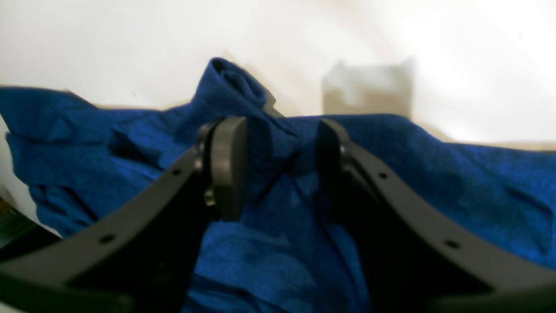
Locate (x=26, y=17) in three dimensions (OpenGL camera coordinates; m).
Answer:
(-0.204, 0.112, -0.187)

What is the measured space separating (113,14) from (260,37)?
4.16 inches

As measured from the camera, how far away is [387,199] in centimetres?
6.8

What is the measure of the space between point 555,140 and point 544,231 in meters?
0.035

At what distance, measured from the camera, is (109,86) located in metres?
0.179

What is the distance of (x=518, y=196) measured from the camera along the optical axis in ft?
0.308

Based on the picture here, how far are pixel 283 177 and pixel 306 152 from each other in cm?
2.0

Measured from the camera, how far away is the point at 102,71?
0.175 metres

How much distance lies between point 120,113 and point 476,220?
219 mm

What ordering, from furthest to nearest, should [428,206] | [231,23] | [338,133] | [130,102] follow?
[130,102] > [231,23] > [338,133] > [428,206]

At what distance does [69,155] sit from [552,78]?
0.308 m

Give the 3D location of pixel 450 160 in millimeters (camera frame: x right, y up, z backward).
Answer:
(68, -1, -95)

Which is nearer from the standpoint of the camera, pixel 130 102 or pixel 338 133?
pixel 338 133

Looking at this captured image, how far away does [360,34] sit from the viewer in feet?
0.336

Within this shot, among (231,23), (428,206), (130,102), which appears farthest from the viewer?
(130,102)

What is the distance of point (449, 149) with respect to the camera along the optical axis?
9.7cm

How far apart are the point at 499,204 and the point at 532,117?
0.117 ft

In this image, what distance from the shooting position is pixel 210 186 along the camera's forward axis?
89 mm

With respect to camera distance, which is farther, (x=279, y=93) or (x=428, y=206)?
(x=279, y=93)

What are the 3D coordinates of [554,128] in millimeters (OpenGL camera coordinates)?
(105, 11, -88)

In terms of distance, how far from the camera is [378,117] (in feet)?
0.356

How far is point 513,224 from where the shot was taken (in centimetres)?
9.4
